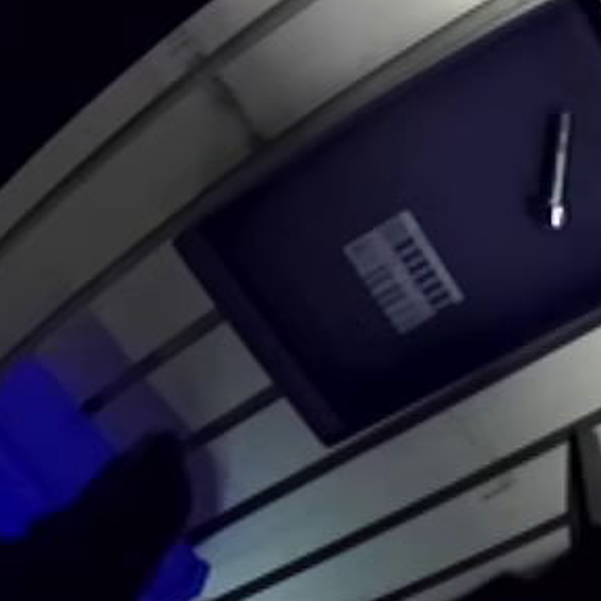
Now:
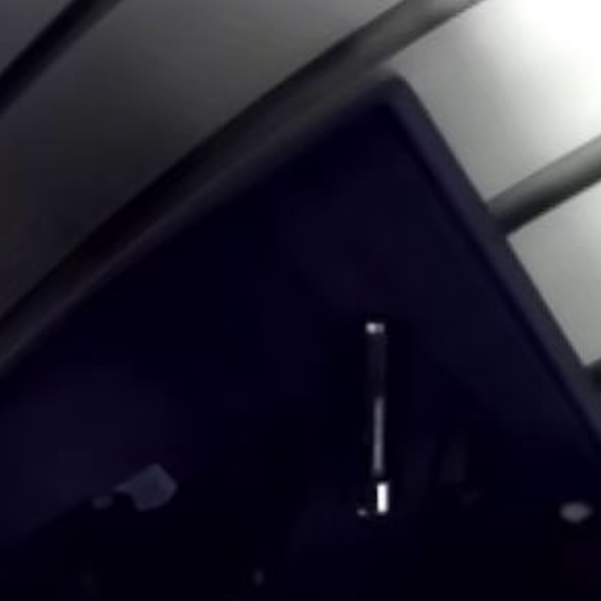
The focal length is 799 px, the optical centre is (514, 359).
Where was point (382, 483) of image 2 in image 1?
[558, 208]
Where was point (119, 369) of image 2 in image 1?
[395, 143]
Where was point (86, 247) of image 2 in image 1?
[377, 71]
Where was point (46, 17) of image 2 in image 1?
out of view
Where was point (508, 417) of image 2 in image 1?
out of view
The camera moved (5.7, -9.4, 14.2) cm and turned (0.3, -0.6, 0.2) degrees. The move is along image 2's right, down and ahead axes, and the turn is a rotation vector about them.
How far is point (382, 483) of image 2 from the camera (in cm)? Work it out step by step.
Same point in image 1: (558, 208)
Lens distortion: small
With the camera's turn undone = (558, 208) rotated by (-0.3, 0.6, -0.2) degrees = (566, 212)
Shift in y = 212 − 483 = -271 px
Pixels from centre = 212 − 359 = -147 px
Depth = (focal length × move down − pixels from centre × move ahead) ÷ shift = (799 × (-9.4) − (-147) × 14.2) ÷ (-271) = (-7510.6 − (-2087.4)) ÷ (-271) = -5423.2 ÷ (-271) = 20.0 cm
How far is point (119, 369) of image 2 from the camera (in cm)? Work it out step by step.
Same point in image 1: (395, 143)
Lens distortion: too large to triangulate
Depth ≈ 19.3 cm
